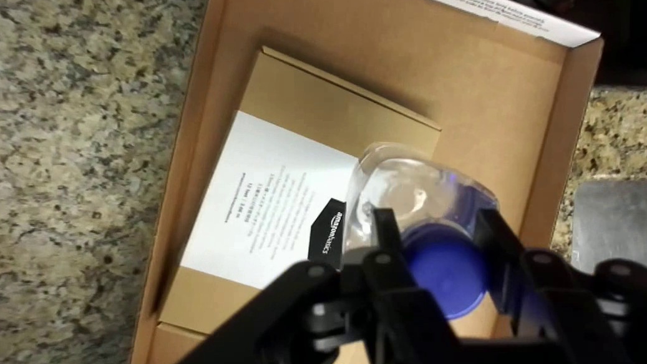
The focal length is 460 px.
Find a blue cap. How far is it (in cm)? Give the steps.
Pixel: (443, 257)
Edges: (416, 227), (478, 304)
Size in pixels = √((478 - 416)² + (304 - 227)²) = 99 px
True size ≈ 3.2 cm
Distance = focal length · true size / size in pixels = 460 · 3.2 / 99 = 14.9 cm
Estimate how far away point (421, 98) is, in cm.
40.7
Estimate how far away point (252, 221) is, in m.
0.363
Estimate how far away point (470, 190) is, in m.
0.193
